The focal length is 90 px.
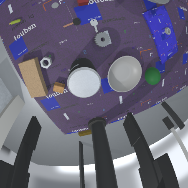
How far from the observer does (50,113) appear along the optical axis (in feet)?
1.20

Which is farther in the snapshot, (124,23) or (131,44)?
(131,44)

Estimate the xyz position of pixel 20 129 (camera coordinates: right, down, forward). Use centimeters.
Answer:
(-163.7, 84.5, 147.1)

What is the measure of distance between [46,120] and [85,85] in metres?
1.48

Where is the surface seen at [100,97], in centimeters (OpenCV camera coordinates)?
(2.7, 1.2, 35.4)

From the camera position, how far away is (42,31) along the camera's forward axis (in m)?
0.19

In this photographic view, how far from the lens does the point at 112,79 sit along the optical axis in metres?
0.31

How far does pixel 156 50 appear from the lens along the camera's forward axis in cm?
27.5

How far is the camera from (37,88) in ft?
0.86

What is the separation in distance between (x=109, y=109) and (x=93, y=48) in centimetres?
26.1

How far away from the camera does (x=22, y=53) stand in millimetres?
211

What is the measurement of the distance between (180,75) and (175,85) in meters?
0.07

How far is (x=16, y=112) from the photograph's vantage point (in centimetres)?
88.9

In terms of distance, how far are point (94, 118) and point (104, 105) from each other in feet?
0.27

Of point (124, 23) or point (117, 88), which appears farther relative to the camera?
point (117, 88)

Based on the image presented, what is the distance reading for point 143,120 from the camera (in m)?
1.78

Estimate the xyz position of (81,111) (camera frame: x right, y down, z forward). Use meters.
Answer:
(-0.052, 0.072, 0.380)

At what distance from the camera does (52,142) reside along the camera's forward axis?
181.6cm

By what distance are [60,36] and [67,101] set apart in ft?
0.77

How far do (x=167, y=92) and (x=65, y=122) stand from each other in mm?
586
